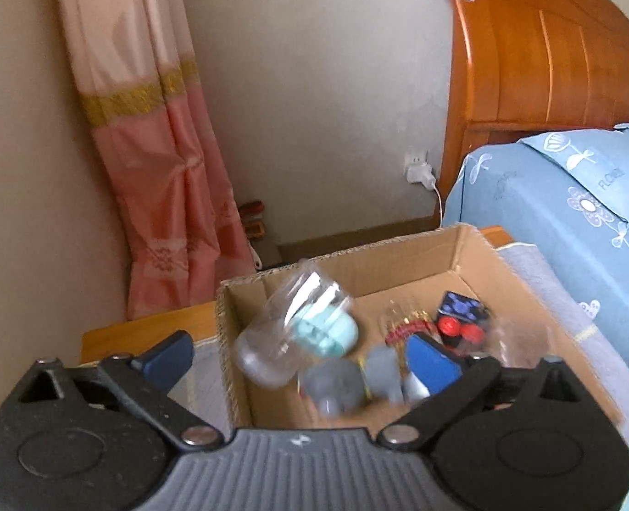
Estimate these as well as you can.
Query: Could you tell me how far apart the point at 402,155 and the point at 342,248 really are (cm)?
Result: 38.1
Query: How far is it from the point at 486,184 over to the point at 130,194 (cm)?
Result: 83.6
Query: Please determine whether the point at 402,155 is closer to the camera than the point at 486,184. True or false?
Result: False
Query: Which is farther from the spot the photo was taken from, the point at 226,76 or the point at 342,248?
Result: point at 342,248
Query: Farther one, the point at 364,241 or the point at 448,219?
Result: point at 364,241
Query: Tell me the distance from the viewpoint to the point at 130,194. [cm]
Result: 58.5
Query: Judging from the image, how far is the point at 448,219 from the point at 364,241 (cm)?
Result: 32.5
